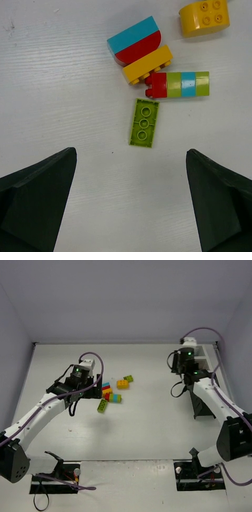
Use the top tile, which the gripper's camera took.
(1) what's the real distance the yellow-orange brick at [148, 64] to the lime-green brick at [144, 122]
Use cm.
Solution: Just about 7.5 centimeters.
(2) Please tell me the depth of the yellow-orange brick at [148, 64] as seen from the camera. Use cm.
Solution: Roughly 25.3 centimeters from the viewpoint.
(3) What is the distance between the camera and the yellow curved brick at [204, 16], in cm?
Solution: 24.6 centimeters or so.
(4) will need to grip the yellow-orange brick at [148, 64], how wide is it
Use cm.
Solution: 2.1 centimeters
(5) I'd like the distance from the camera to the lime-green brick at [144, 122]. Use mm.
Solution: Roughly 280 millimeters from the viewpoint.
